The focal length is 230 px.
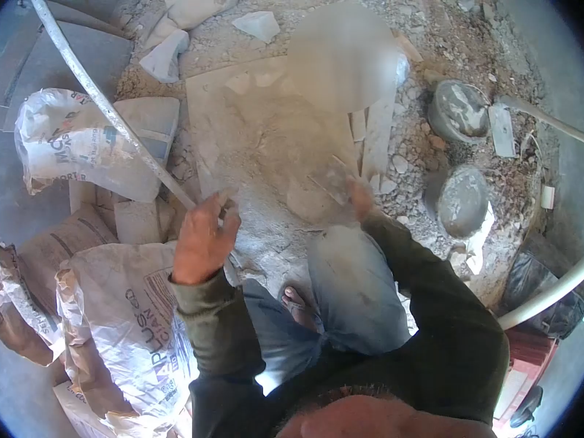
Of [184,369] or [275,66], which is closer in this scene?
[184,369]

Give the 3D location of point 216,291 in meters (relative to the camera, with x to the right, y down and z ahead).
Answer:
(-0.090, 0.088, 0.249)

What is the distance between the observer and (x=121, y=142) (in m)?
0.456

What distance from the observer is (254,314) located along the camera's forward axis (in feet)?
1.206

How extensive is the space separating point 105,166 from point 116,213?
7.23 inches

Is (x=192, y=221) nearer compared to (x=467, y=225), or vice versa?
(x=192, y=221)

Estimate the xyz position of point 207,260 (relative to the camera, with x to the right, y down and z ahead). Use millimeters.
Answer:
(-96, 48, 241)

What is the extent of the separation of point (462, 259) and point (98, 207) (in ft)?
4.730

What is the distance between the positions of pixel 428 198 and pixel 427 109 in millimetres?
333

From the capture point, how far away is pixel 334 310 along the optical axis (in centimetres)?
41.0

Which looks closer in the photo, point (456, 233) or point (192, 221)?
point (192, 221)

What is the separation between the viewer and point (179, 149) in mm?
687

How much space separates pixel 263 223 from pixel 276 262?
0.135 m

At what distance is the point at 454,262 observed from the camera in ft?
2.292

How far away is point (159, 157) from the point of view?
54.9cm

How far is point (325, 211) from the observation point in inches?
26.96

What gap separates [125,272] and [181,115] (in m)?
0.591

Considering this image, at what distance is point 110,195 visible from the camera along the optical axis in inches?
25.08

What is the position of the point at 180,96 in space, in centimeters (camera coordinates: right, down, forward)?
(-38.3, -43.0, 62.6)

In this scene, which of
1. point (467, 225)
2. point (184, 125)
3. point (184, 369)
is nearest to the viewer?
point (184, 369)

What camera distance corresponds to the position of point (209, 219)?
0.829 feet

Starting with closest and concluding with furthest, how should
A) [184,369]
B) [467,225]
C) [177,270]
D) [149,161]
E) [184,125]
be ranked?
[177,270], [184,369], [149,161], [467,225], [184,125]

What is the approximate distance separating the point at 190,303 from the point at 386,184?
2.171 ft
